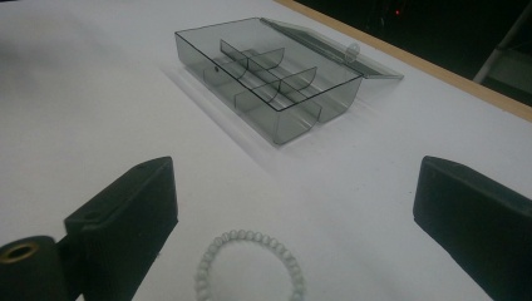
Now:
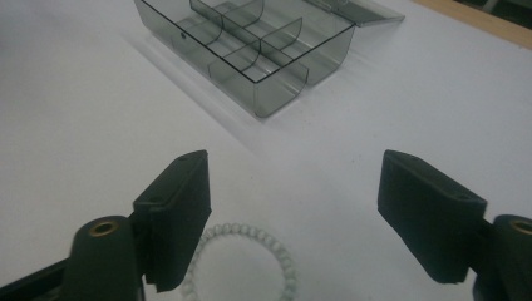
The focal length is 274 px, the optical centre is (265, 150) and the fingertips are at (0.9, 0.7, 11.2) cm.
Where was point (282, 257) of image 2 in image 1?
[291, 265]
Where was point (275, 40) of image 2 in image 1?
[292, 83]
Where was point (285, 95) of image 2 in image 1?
[299, 128]
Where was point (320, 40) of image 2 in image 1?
[331, 85]
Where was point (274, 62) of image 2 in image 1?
[290, 99]
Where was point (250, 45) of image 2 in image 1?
[270, 84]
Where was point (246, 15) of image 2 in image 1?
[267, 61]
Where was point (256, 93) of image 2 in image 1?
[277, 121]
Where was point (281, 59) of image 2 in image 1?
[297, 97]
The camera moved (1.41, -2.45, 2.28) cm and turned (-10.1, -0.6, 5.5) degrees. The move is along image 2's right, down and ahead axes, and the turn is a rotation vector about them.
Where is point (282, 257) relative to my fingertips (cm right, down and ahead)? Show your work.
In image 1: (291, 265)
Lens distortion: small
Corrected for the turn = (291, 265) rotated by (10.1, 0.6, -5.5) degrees = (301, 209)
Parallax in y = 209 - 257 = -48 px
Pixels from centre = 209 - 150 = 59 px
Depth = (focal length × move down - pixels from centre × move ahead) / parallax = (274 × (-2.45) - 59 × 2.28) / (-48) = (-671.3 - 134.52) / (-48) = -805.82 / (-48) = 16.8 cm
Right of the camera = (x - centre x) × depth / focal length = (282 - 265) × 16.8 / 274 = 1.0 cm
Down from the camera = (y - centre y) × depth / focal length = (257 - 150) × 16.8 / 274 = 6.6 cm
Offset = (right, down, depth) - fingertips = (1.0, 6.6, 16.8) - (0.9, 0.7, 11.2) = (0.1, 5.9, 5.6) cm
Between the fingers? no
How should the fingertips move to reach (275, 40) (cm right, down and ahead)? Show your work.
In image 1: (292, 83)
Lens distortion: small
Corrected for the turn = (292, 83) rotated by (10.1, 0.6, -5.5) degrees = (287, 26)
Parallax in y = 26 - 40 = -14 px
Pixels from centre = 26 - 150 = -124 px
Depth = (focal length × move down - pixels from centre × move ahead) / parallax = (274 × (-2.45) - (-124) × 2.28) / (-14) = (-671.3 - (-282.72)) / (-14) = -388.58 / (-14) = 27.8 cm
Right of the camera = (x - centre x) × depth / focal length = (275 - 265) × 27.8 / 274 = 1.0 cm
Down from the camera = (y - centre y) × depth / focal length = (40 - 150) × 27.8 / 274 = -11.2 cm
Offset = (right, down, depth) - fingertips = (1.0, -11.2, 27.8) - (0.9, 0.7, 11.2) = (0.1, -11.9, 16.6) cm
Between the fingers? no
